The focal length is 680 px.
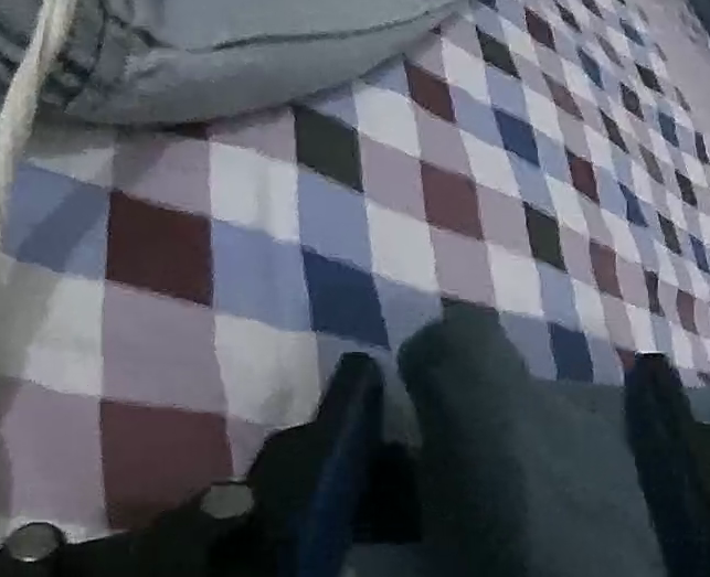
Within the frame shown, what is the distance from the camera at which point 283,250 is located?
0.538ft

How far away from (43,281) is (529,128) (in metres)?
0.219

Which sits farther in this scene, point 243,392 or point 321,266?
point 321,266

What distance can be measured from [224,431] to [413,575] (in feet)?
0.155

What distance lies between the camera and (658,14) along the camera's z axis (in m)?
0.579

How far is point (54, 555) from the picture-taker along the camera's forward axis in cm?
7.7

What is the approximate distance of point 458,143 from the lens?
23.7 centimetres

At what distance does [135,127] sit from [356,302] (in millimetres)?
69

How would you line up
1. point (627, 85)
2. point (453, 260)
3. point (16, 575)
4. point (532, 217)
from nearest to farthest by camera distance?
1. point (16, 575)
2. point (453, 260)
3. point (532, 217)
4. point (627, 85)

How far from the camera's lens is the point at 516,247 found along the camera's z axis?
0.761 ft

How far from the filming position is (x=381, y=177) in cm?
20.2

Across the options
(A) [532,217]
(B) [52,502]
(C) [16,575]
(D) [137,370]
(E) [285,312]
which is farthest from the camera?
(A) [532,217]

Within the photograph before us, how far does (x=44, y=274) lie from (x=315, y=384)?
2.45 inches

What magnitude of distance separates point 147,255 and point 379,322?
0.205 ft

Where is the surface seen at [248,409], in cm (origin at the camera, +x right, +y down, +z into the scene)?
(-2.2, 2.5, 13.5)

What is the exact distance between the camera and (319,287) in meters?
0.166

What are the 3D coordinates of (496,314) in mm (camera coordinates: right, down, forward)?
(44, 9, 208)

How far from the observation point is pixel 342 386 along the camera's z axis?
113mm

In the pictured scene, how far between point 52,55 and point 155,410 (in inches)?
2.62

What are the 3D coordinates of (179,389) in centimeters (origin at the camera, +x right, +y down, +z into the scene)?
(-3.4, 2.0, 12.8)

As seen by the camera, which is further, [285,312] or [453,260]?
[453,260]

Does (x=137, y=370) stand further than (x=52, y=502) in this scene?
Yes

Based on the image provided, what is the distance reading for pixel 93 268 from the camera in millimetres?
130
